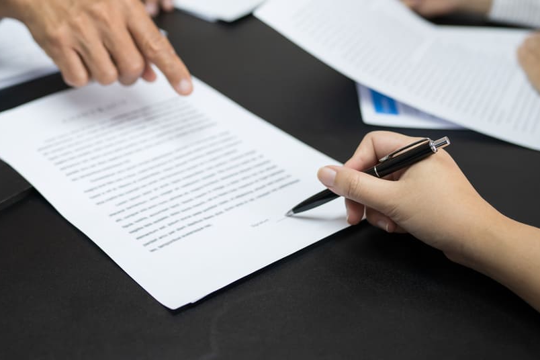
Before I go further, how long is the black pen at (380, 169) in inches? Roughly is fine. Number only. 5
